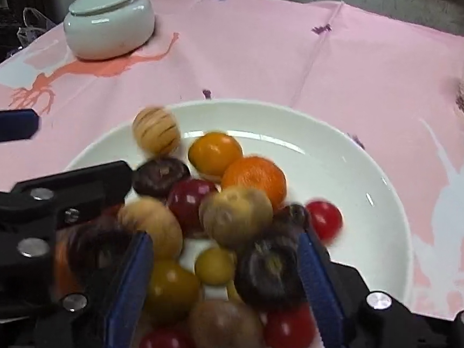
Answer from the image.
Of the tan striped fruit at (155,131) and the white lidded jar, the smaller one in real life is the tan striped fruit.
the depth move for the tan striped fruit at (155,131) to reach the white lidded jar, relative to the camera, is farther
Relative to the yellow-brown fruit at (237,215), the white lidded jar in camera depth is farther.
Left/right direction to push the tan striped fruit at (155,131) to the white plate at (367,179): right.
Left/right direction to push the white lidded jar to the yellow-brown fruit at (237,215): right.
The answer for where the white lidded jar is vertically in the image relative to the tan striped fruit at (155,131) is up.
